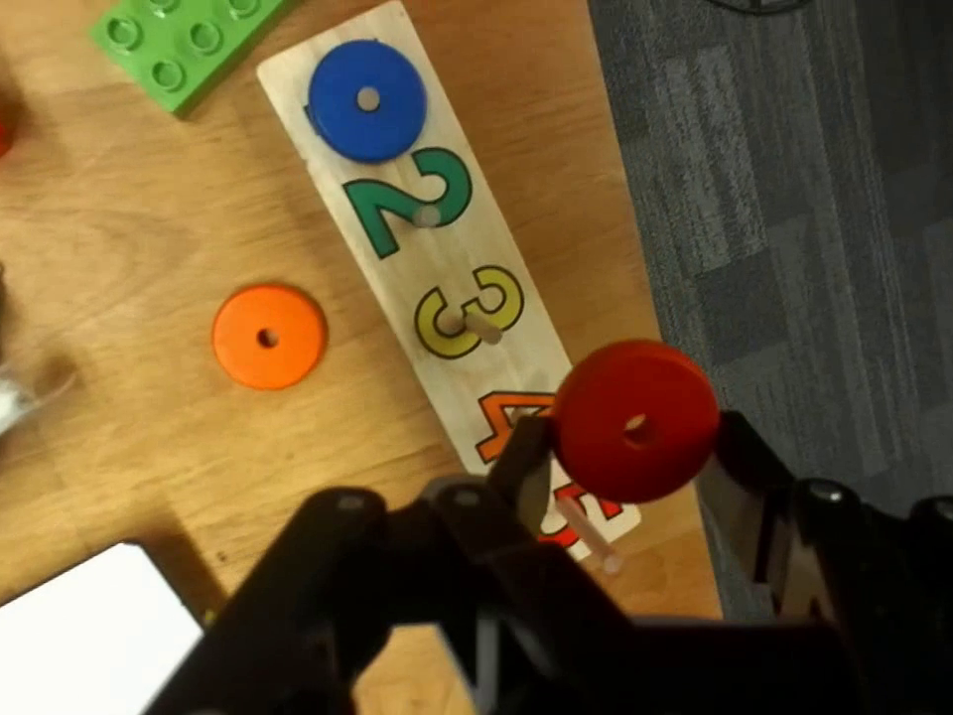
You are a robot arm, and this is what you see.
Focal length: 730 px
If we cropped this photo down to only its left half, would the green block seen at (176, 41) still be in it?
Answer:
yes
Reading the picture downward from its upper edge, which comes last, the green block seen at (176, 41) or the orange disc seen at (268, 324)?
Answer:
the orange disc
